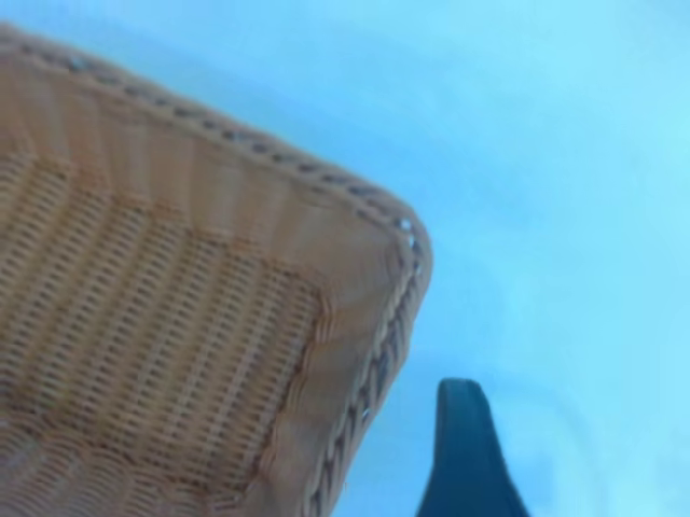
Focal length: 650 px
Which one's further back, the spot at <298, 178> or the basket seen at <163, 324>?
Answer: the basket seen at <163, 324>
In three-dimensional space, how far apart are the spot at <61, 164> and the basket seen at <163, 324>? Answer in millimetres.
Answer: About 106mm, straight-line.
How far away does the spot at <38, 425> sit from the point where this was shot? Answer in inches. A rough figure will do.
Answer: Its depth is about 13in.
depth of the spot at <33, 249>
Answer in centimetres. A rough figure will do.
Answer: About 36cm from the camera.
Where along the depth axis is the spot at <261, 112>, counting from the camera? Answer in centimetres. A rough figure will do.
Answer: It's about 40cm away.
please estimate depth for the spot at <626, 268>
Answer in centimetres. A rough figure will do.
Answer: The spot at <626, 268> sits about 40cm away.
